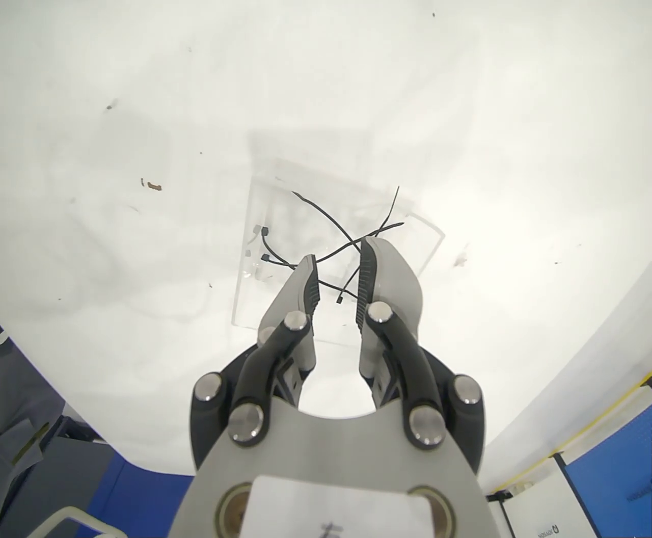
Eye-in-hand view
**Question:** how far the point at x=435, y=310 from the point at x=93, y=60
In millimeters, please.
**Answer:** Close to 257 millimeters.

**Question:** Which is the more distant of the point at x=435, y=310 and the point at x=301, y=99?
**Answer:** The point at x=435, y=310 is further.

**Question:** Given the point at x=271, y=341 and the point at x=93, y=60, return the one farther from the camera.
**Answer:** The point at x=93, y=60 is the farther one.

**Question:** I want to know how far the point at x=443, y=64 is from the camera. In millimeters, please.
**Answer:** The camera is 109 millimeters from the point at x=443, y=64.

